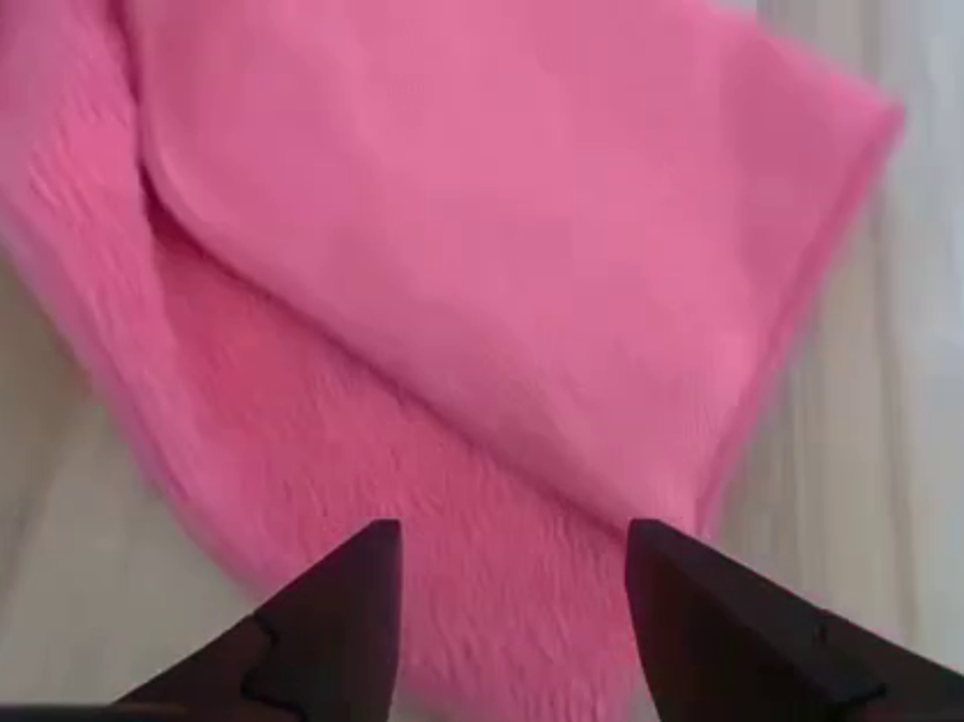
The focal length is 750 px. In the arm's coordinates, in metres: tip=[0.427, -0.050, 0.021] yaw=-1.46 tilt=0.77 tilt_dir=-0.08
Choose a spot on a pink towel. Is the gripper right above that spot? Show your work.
Pink towel: at (423, 238)
Spot straight below the gripper: (498, 574)
Error right in the image ≈ -0.015 m
Error up in the image ≈ 0.063 m
Image right, in the arm's axes = (cos(yaw), sin(yaw)) = (cos(-1.46), sin(-1.46)) = (0.111, -0.994)
Image up, in the arm's axes = (-sin(yaw), cos(yaw)) = (0.994, 0.111)
Move = error right × image right + error up × image up = -0.015 × (0.111, -0.994) + 0.063 × (0.994, 0.111) = (0.061, 0.022) m
New position = tip + move = (0.427, -0.050) + (0.061, 0.022) = (0.488, -0.028) m
Length of the move = √(0.061² + 0.022²) = 0.065 m
Lined up (within 0.02 m)? 0.065 ≥ 0.02, so no
